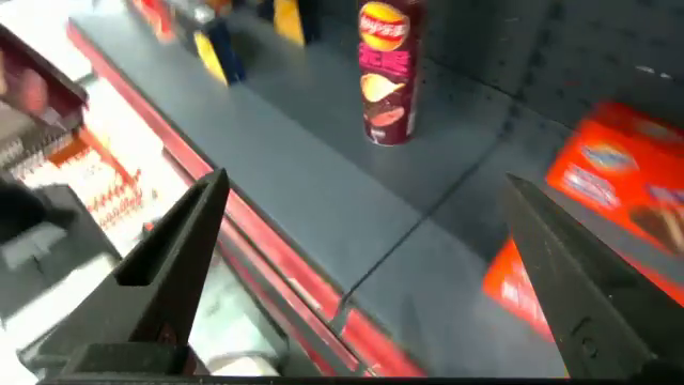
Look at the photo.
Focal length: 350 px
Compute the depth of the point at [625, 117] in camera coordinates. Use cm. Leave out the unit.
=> 32.6
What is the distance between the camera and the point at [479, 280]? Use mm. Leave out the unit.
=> 349
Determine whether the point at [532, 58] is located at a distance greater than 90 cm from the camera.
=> Nope.
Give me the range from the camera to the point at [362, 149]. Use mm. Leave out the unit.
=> 459
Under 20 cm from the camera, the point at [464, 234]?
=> Nope.
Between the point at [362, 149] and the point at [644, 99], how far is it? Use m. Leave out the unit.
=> 0.288
